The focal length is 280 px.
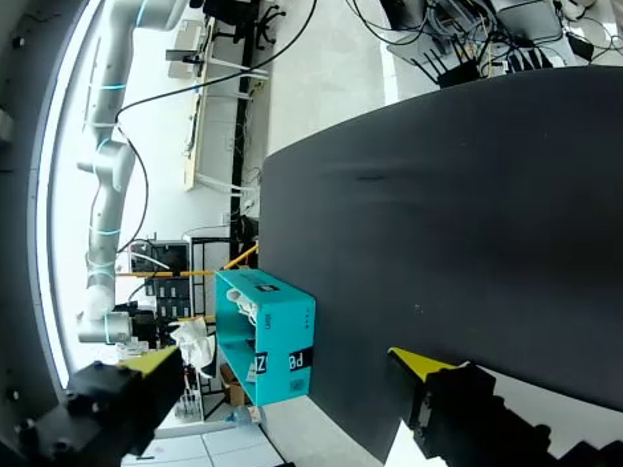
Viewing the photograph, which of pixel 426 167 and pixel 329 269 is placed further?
pixel 329 269

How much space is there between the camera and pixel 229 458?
7.446 feet

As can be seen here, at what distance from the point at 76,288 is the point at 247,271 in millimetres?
2995

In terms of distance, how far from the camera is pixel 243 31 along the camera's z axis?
260.2 cm

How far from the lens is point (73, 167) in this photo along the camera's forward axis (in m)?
2.316

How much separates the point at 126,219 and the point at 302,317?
9.829 feet

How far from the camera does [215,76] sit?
9.751 ft

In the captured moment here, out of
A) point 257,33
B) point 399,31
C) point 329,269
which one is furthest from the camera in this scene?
point 257,33

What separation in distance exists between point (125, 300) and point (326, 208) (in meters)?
3.090

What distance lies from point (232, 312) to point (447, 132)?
88.6 centimetres

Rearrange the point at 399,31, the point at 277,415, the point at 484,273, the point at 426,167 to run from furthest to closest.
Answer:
the point at 277,415
the point at 399,31
the point at 426,167
the point at 484,273

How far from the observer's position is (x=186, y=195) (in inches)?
122.64

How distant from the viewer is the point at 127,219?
2.747 m

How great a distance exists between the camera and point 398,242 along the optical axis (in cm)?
46.2

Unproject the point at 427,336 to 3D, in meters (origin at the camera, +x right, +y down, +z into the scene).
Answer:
(0.189, 0.159, 0.398)

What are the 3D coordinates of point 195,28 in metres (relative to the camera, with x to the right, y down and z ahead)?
(-1.440, -2.816, 2.774)

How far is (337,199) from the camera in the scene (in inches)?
24.01

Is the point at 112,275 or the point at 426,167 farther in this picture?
the point at 112,275

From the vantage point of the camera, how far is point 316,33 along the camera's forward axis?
6.646 ft

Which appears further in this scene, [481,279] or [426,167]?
[426,167]

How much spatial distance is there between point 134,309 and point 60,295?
3.961 feet

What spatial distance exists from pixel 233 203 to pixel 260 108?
124.9 centimetres

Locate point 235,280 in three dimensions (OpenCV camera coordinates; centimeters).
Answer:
(-22.5, 13.9, 79.9)
